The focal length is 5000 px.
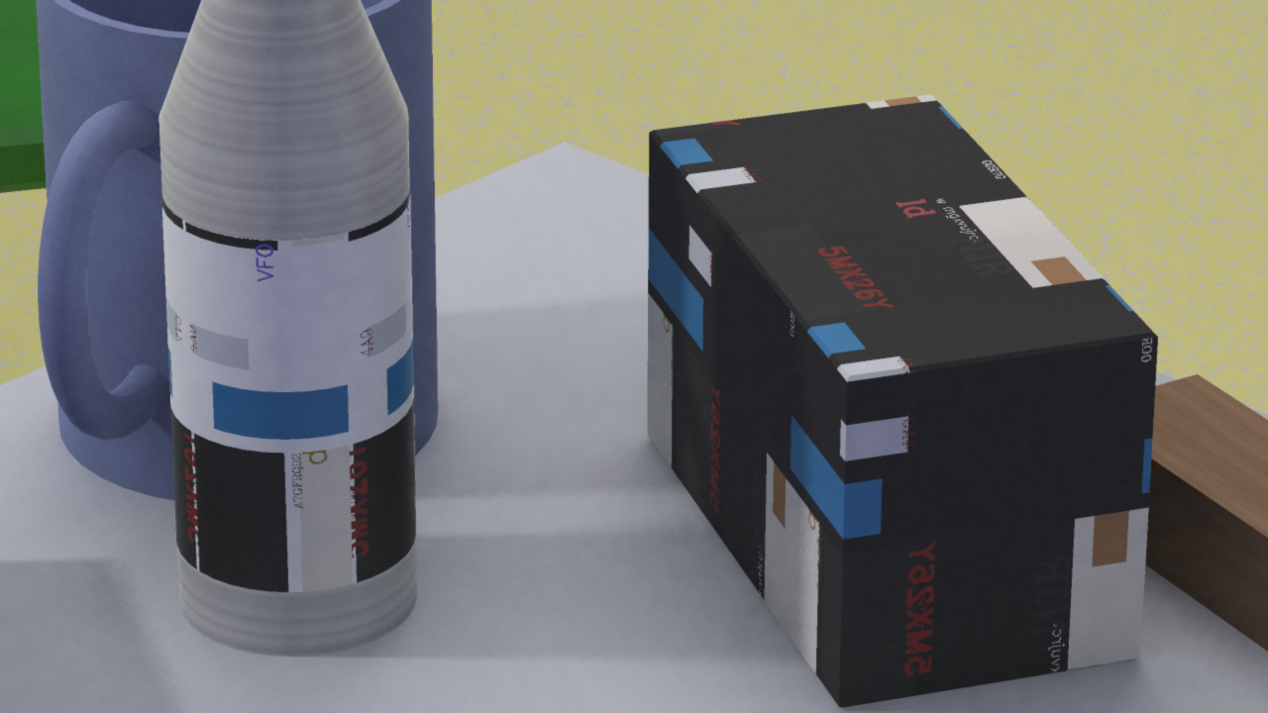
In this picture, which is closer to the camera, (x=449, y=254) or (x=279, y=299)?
(x=279, y=299)

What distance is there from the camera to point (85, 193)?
1.02 meters

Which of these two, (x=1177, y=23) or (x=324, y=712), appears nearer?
(x=324, y=712)

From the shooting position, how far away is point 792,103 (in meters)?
3.28

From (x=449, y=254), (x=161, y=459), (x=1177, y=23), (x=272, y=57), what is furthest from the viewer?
(x=1177, y=23)

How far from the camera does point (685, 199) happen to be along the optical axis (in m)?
1.05

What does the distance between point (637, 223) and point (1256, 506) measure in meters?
0.23

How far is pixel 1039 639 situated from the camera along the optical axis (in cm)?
100.7

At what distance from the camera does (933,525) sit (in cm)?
98.7

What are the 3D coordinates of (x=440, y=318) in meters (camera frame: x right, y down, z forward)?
(-0.045, -0.009, 1.157)

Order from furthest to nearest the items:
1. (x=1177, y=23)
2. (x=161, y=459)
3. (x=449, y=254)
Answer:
(x=1177, y=23)
(x=449, y=254)
(x=161, y=459)

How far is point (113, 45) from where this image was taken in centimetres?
103.4

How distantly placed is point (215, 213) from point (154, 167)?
0.07 m

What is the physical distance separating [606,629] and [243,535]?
0.08 meters

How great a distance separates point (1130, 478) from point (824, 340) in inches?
2.73

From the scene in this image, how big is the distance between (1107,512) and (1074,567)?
0.01 metres

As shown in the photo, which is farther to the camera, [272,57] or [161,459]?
[161,459]

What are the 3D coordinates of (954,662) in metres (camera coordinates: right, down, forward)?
(0.064, 0.061, 1.003)

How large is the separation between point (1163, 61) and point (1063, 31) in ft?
0.27

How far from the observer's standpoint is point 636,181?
1.23 meters

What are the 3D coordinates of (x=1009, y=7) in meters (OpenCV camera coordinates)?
(0.257, -0.239, 3.424)

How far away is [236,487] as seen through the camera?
100.2 centimetres

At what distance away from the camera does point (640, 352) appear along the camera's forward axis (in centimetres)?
114.2
